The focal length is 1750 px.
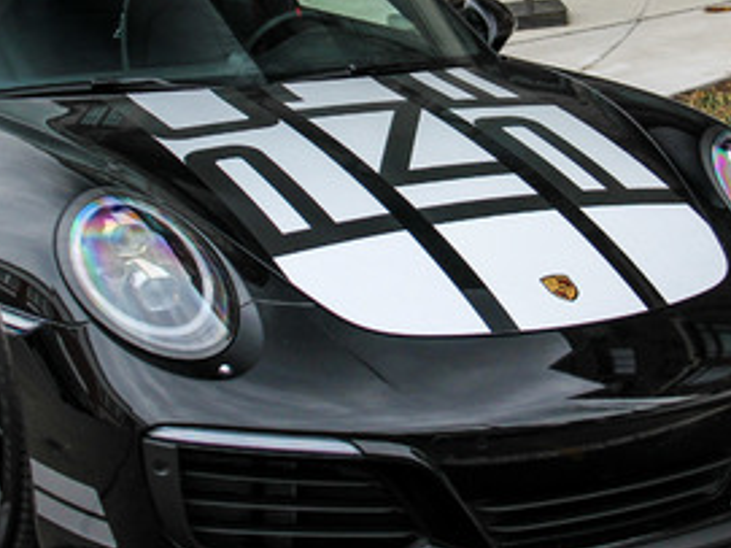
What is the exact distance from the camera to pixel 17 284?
3.44 meters

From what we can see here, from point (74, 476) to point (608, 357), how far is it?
1011 mm

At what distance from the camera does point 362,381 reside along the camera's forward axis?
3.11 m

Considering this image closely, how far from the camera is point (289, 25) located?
4557mm

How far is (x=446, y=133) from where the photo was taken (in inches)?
153

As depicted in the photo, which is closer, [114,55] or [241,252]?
[241,252]

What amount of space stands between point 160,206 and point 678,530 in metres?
1.18

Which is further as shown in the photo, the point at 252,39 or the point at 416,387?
the point at 252,39

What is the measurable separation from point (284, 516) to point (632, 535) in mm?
632

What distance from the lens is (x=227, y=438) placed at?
308cm

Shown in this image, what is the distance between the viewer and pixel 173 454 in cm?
310

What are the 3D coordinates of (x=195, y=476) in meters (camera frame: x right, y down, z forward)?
(-0.30, 0.35, 3.10)

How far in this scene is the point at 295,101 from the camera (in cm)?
410

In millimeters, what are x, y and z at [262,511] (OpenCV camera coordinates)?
(-180, 415, 3099)

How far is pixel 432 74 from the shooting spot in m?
4.40

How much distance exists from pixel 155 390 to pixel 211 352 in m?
0.12

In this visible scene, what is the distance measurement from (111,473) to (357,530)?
0.46 m

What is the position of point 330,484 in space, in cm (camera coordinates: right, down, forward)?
(-6, 36, 306)

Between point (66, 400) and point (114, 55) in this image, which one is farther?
point (114, 55)

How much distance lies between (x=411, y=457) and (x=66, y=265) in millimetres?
802

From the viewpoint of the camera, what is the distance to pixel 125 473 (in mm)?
3161
